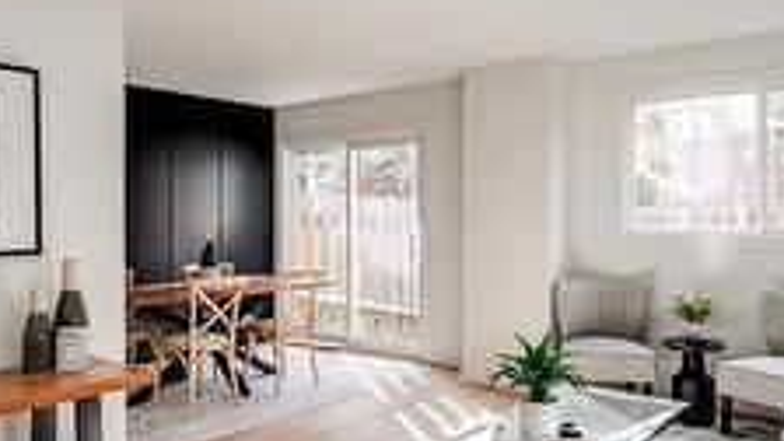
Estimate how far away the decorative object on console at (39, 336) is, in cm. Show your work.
Endpoints: (38, 288), (37, 373)
Actual span ≈ 27.4 cm
Apparent span = √((38 - 37)² + (373 - 288)²) = 85 px
Focal length ≈ 690 px
Distance = focal length × actual span / apparent span = 690 × 27.4 / 85 = 222.4 cm
